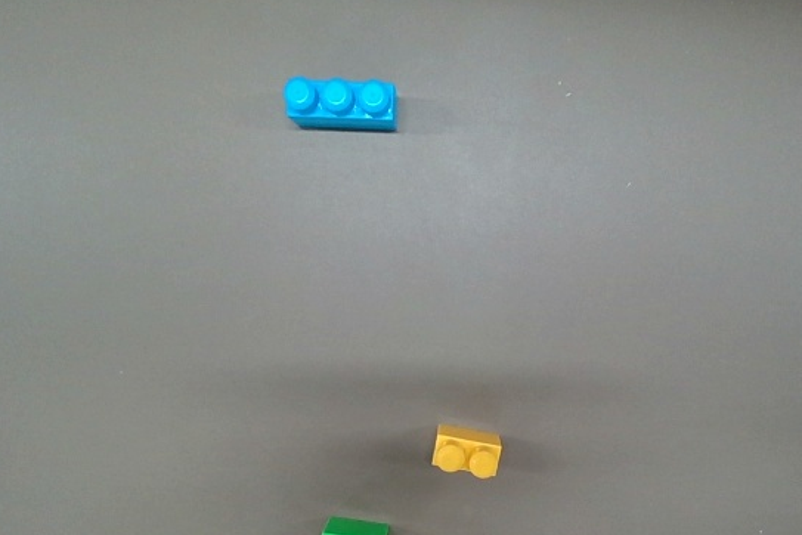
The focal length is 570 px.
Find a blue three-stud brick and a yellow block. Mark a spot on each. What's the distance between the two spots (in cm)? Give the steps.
Blue three-stud brick: at (336, 104), depth ≈ 48.8 cm
Yellow block: at (463, 448), depth ≈ 54.0 cm
Difference across the image ≈ 32.4 cm
Depth difference = 54.0 - 48.8 = 5.2 cm
Total distance = sqrt(difference across the image^2 + depth difference^2) = sqrt(32.4^2 + 5.2^2) = 32.8 cm
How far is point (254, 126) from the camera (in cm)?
53.8
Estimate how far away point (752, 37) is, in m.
0.525
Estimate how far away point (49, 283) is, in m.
0.558
